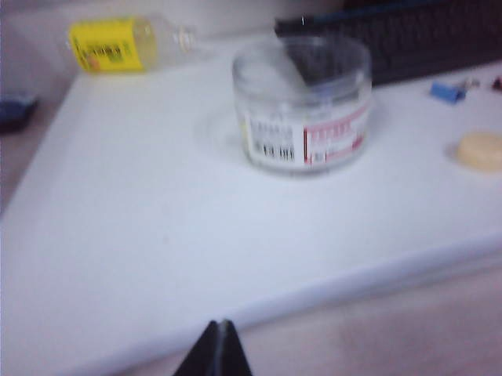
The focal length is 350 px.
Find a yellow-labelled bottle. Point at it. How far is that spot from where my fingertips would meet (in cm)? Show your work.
Where the fingertips would meet: pixel (222, 331), depth ~ 9.5 cm
Yellow-labelled bottle: pixel (124, 43), depth ~ 42.4 cm
Ahead = object depth - fingertip depth = 42.4 - 9.5 = 32.9 cm
Right of the fingertips ~ -14.9 cm
Down from the fingertips ~ -21.0 cm
Straight-line distance = sqrt(ahead**2 + right**2 + down**2) = sqrt(32.9**2 + (-14.9)**2 + (-21.0)**2) = 41.8 cm
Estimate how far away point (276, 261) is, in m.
0.204
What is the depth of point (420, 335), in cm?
22.1
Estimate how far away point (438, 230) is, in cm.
20.8
